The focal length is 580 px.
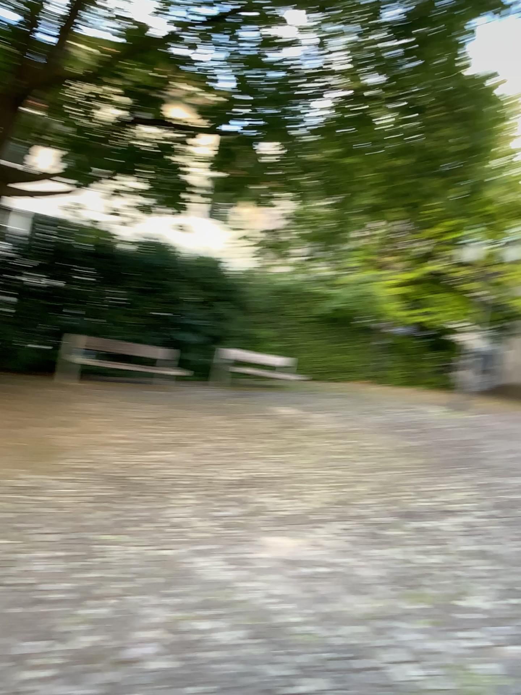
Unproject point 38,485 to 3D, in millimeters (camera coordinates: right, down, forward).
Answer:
(-1547, 1019, 4020)

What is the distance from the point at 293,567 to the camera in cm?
317

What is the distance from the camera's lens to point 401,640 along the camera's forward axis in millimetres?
2525

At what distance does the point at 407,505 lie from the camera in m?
4.56

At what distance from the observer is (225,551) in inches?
128

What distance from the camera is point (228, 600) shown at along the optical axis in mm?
2691

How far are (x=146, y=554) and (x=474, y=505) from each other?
2937 millimetres

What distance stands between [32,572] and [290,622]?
4.04 feet

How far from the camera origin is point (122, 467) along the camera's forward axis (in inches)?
184

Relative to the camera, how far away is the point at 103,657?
2129mm

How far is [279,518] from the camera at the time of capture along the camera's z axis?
155 inches

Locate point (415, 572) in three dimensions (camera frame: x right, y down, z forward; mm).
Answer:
(895, 1339, 3312)

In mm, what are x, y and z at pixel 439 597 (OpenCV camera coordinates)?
(946, 1351, 3025)

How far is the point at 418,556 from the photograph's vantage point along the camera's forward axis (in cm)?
357
